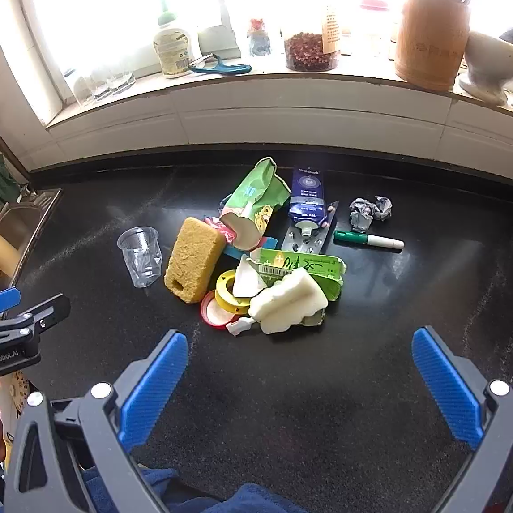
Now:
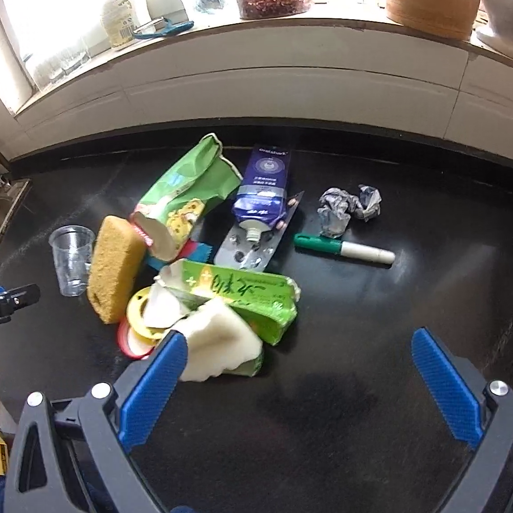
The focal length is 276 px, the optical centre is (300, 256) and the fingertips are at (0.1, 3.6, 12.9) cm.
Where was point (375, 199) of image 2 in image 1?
[388, 205]
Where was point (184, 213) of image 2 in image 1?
[262, 215]
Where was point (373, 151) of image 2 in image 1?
[382, 171]
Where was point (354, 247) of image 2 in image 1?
[376, 238]
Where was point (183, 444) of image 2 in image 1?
[262, 392]
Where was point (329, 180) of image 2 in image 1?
[352, 192]
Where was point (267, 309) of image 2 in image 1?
[327, 277]
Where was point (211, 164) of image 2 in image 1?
[271, 180]
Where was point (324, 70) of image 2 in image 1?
[351, 112]
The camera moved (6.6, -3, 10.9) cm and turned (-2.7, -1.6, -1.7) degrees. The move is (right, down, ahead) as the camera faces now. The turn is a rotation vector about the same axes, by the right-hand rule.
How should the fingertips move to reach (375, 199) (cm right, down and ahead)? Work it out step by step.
Same point in image 1: (388, 205)
Lens distortion: too large to triangulate
Depth by eye ≈ 26.8 cm
Right of the camera ≈ 7.6 cm
Down from the camera ≈ -5.7 cm
From the fingertips = (right, down, depth) - fingertips = (7.6, -5.7, 26.8) - (0.1, 3.6, 12.9) = (7.5, -9.3, 13.9) cm
Would closing now pinch that exact spot? no
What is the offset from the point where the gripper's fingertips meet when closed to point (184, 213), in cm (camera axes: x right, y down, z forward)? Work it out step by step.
Same point in image 1: (262, 215)
Lens distortion: too large to triangulate
Depth by eye ≈ 22.6 cm
Right of the camera ≈ -10.3 cm
Down from the camera ≈ -3.7 cm
From the fingertips = (right, down, depth) - fingertips = (-10.3, -3.7, 22.6) - (0.1, 3.6, 12.9) = (-10.4, -7.3, 9.7) cm
Would closing now pinch that exact spot? no
